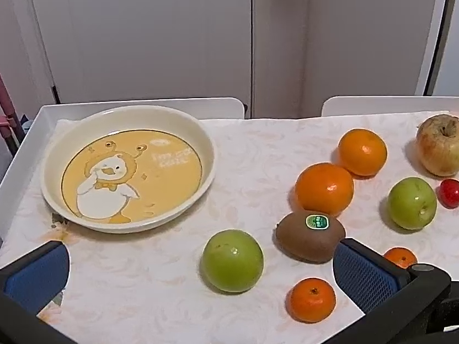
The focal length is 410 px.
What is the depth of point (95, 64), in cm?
146.9
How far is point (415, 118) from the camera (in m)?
0.523
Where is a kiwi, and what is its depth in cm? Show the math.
Pixel: (310, 236)
Endpoints: (303, 261), (314, 212)
Size in pixels = √((314 - 303)² + (261 - 212)²) = 50 px
Actual size ≈ 4.7 cm
Distance from the camera = focal length · actual size / size in pixels = 410 · 4.7 / 50 = 38.5 cm
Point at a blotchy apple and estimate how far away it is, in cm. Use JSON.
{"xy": [444, 144], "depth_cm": 41.5}
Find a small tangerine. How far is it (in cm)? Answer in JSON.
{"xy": [311, 299], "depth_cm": 31.7}
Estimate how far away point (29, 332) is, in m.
0.068
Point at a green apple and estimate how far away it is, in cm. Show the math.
Pixel: (231, 261)
Endpoints: (222, 292), (243, 231)
Size in pixels = √((243 - 222)² + (292 - 231)²) = 65 px
Actual size ≈ 5.7 cm
Distance from the camera = focal length · actual size / size in pixels = 410 · 5.7 / 65 = 36.0 cm
